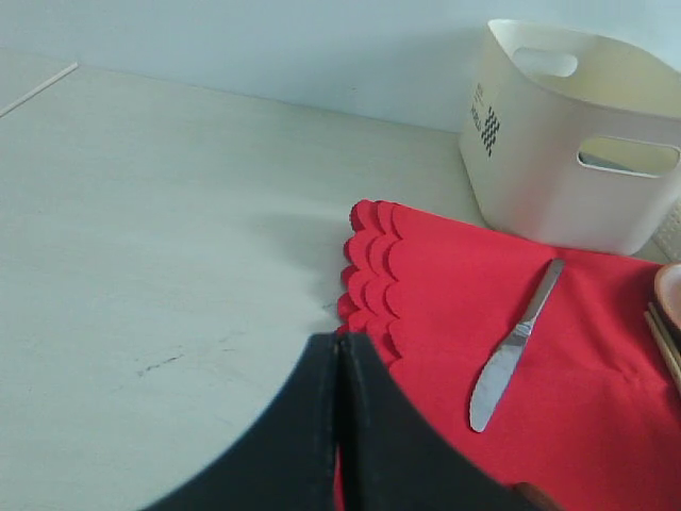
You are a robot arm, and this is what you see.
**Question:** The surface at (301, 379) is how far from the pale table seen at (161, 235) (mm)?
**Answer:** about 360 mm

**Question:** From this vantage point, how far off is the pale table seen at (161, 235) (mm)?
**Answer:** about 425 mm

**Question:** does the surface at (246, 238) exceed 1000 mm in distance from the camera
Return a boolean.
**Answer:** false

